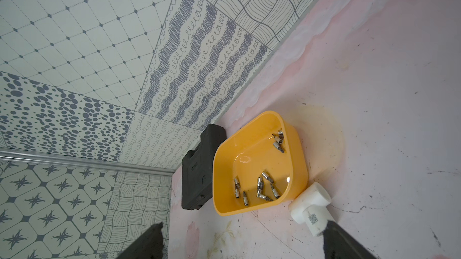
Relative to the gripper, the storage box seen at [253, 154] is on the right.
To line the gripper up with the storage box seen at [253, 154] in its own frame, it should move 3 centimetres right and 15 centimetres down.
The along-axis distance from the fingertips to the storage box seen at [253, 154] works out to 30 centimetres.
